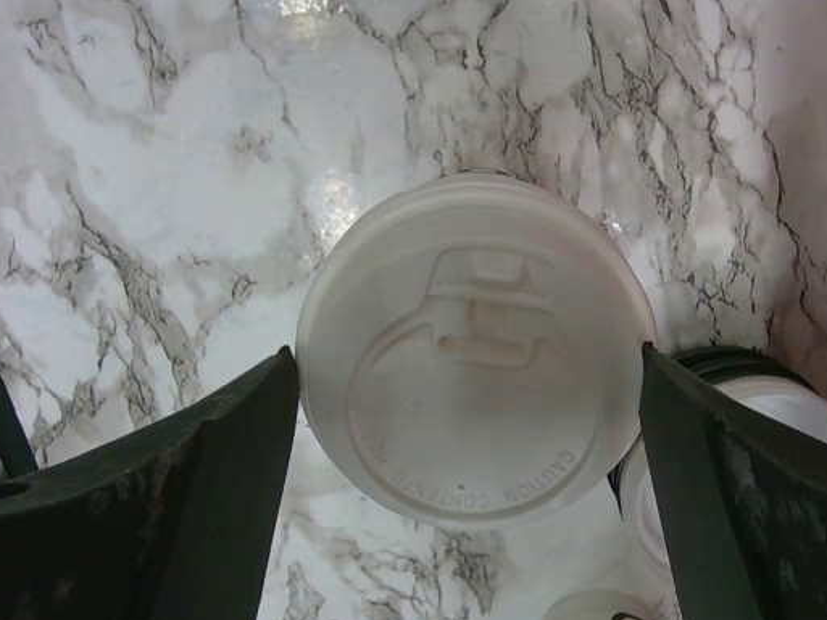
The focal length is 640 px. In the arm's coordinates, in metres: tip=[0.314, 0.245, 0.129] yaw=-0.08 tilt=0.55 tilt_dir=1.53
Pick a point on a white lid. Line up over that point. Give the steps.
White lid: pixel (477, 321)
Where the gripper would land: (468, 368)
Offset right in the image ≈ 0.003 m
Offset up in the image ≈ 0.013 m
Image right, in the arm's axes = (cos(yaw), sin(yaw)) = (cos(-0.08), sin(-0.08)) = (0.997, -0.080)
Image up, in the arm's axes = (-sin(yaw), cos(yaw)) = (0.080, 0.997)
Move = offset right × image right + offset up × image up = 0.003 × (0.997, -0.080) + 0.013 × (0.080, 0.997) = (0.004, 0.013) m
New position = tip + move = (0.314, 0.245) + (0.004, 0.013) = (0.318, 0.258) m
Distance to move = √(0.004² + 0.013²) = 0.014 m
Already lined up (within 0.02 m)? 0.014 < 0.02, so yes
